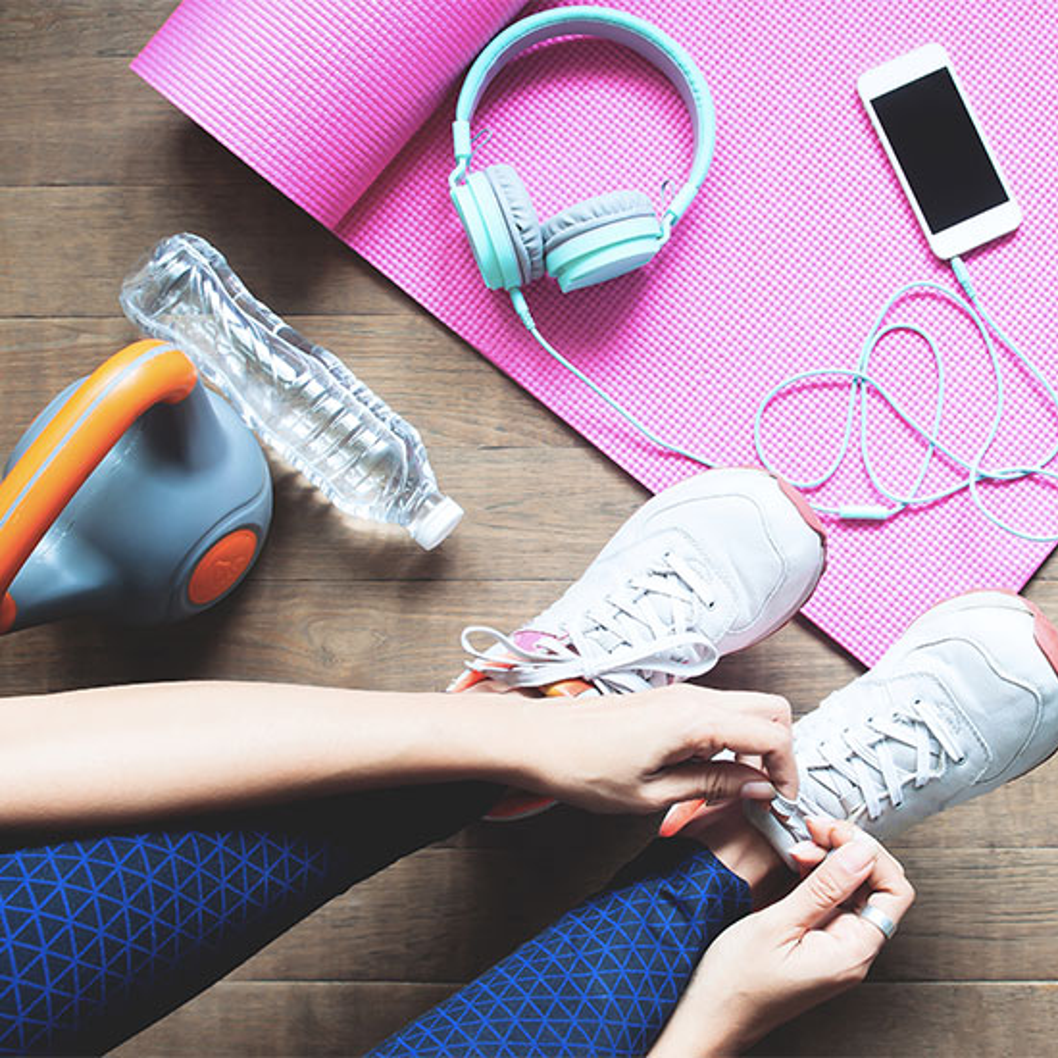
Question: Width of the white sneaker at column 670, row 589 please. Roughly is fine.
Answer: around 9 centimeters

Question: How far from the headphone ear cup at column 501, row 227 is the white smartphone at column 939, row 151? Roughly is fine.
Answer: around 26 centimeters

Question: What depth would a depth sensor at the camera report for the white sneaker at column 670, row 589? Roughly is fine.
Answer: around 86 centimeters

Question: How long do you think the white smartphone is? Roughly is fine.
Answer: around 12 centimeters

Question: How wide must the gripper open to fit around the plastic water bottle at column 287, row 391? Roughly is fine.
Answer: around 6 centimeters

